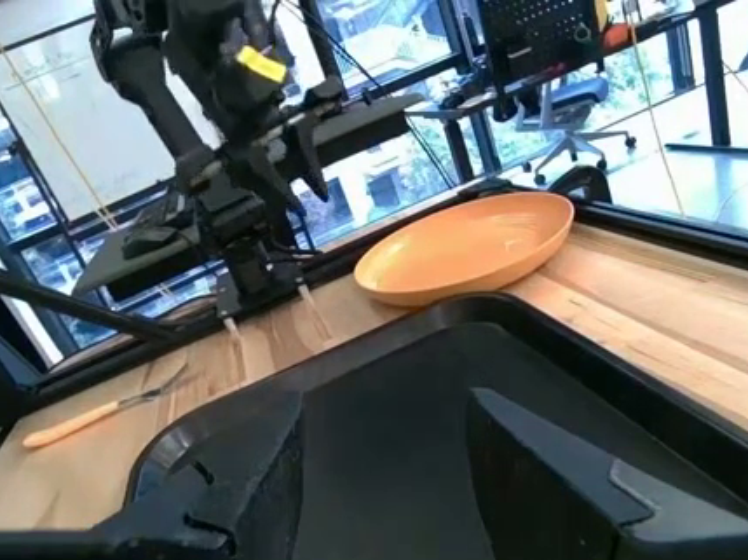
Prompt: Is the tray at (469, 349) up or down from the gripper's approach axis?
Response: down

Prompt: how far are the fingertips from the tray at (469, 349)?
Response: 39 centimeters

